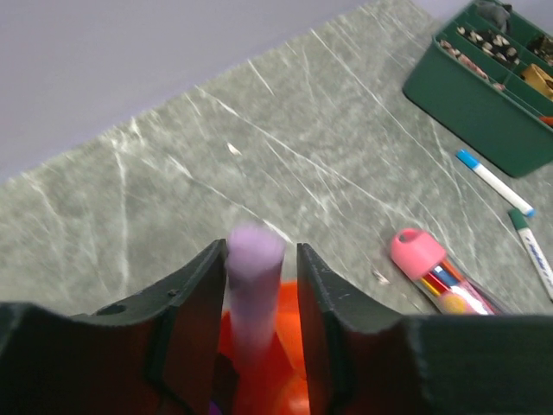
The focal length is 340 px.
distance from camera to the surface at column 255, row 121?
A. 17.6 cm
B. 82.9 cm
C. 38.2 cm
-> C
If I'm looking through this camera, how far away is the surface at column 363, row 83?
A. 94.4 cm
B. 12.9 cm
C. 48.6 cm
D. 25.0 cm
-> C
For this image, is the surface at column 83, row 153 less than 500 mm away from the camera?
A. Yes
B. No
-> A
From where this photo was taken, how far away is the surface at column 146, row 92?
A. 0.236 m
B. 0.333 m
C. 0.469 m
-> B
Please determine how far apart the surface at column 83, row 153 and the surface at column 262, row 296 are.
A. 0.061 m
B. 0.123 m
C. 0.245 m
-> C
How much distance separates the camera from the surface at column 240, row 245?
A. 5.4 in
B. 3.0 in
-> A
